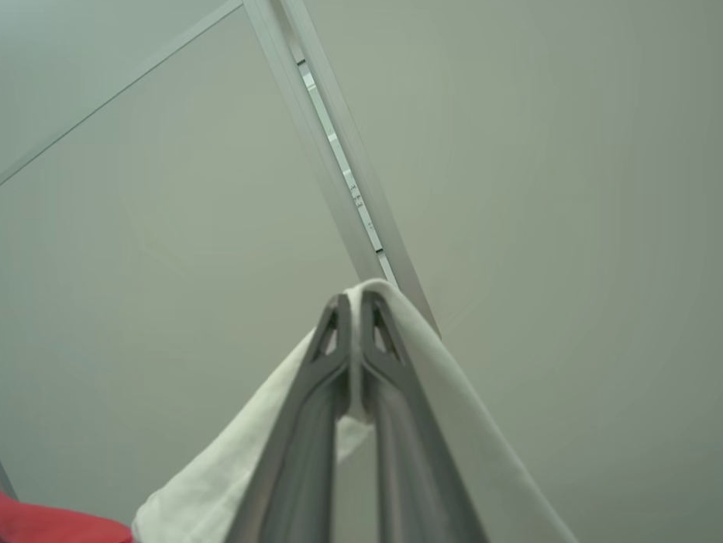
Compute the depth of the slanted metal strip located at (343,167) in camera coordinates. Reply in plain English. About 46.9 cm.
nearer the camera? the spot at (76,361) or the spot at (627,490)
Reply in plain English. The spot at (627,490) sits closer.
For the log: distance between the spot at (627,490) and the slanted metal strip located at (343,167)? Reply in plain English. The distance is about 51.7 cm.
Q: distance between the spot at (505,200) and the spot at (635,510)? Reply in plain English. They're about 40.2 cm apart.
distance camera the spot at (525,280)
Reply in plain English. The camera is 43.9 cm from the spot at (525,280).
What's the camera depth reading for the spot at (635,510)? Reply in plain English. The camera is 45.7 cm from the spot at (635,510).
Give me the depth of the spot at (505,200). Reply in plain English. That's 43.1 cm.
